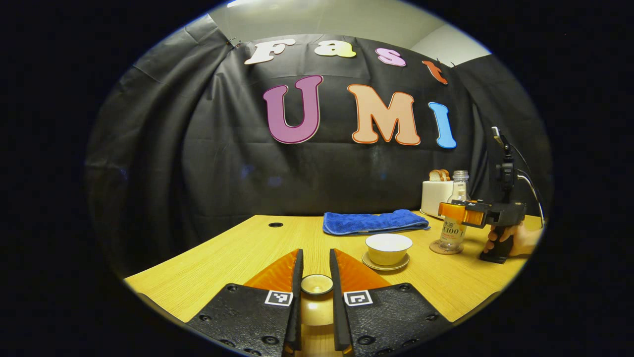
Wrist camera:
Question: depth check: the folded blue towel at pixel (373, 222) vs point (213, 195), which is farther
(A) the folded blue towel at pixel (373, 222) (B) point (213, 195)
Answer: B

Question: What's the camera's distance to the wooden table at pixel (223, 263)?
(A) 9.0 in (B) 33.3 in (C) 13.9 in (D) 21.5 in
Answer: A

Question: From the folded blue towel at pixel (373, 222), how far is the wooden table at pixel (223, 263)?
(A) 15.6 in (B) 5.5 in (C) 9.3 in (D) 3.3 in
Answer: A

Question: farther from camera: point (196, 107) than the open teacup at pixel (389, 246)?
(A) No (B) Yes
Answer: B

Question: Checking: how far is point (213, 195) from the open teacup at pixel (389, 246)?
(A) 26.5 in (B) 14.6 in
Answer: A

